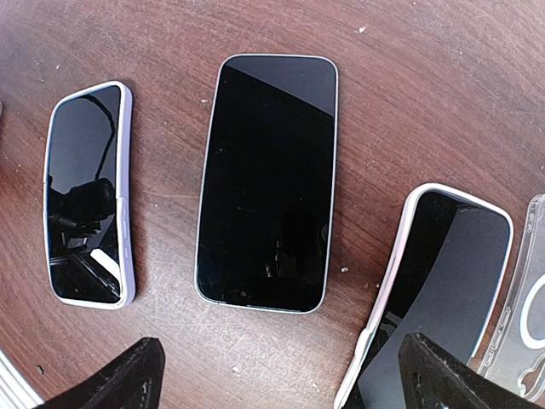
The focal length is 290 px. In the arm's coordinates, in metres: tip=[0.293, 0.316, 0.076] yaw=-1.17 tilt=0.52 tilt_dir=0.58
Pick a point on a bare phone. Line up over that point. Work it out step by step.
Bare phone: pixel (268, 183)
Spot straight below the gripper: (292, 314)
Gap right in the picture ~ -0.012 m
Gap up in the picture ~ 0.070 m
Picture right, in the arm's axes = (cos(yaw), sin(yaw)) = (cos(-1.17), sin(-1.17)) = (0.390, -0.921)
Picture up, in the arm's axes = (-sin(yaw), cos(yaw)) = (0.921, 0.390)
Move = gap right * picture right + gap up * picture up = -0.012 * (0.390, -0.921) + 0.070 * (0.921, 0.390) = (0.060, 0.038) m
Goal = tip + move = (0.293, 0.316) + (0.060, 0.038) = (0.353, 0.354) m
Distance to move = sqrt(0.060**2 + 0.038**2) = 0.071 m
Already lined up (within 0.02 m)? 0.071 >= 0.02, so no
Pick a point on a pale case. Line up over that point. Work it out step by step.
Pale case: pixel (124, 221)
Spot straight below the gripper: (292, 314)
Gap right in the picture ~ -0.099 m
Gap up in the picture ~ 0.051 m
Picture right, in the arm's axes = (cos(yaw), sin(yaw)) = (cos(-1.17), sin(-1.17)) = (0.390, -0.921)
Picture up, in the arm's axes = (-sin(yaw), cos(yaw)) = (0.921, 0.390)
Move = gap right * picture right + gap up * picture up = -0.099 * (0.390, -0.921) + 0.051 * (0.921, 0.390) = (0.008, 0.111) m
Goal = tip + move = (0.293, 0.316) + (0.008, 0.111) = (0.301, 0.427) m
Distance to move = sqrt(0.008**2 + 0.111**2) = 0.111 m
Already lined up (within 0.02 m)? 0.111 >= 0.02, so no
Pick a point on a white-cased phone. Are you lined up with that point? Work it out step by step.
White-cased phone: pixel (434, 290)
Spot straight below the gripper: (292, 314)
Gap right in the picture ~ 0.080 m
Gap up in the picture ~ 0.009 m
Picture right, in the arm's axes = (cos(yaw), sin(yaw)) = (cos(-1.17), sin(-1.17)) = (0.390, -0.921)
Picture up, in the arm's axes = (-sin(yaw), cos(yaw)) = (0.921, 0.390)
Move = gap right * picture right + gap up * picture up = 0.080 * (0.390, -0.921) + 0.009 * (0.921, 0.390) = (0.039, -0.070) m
Goal = tip + move = (0.293, 0.316) + (0.039, -0.070) = (0.332, 0.246) m
Distance to move = sqrt(0.039**2 + (-0.070)**2) = 0.080 m
Lined up (within 0.02 m)? 0.080 >= 0.02, so no
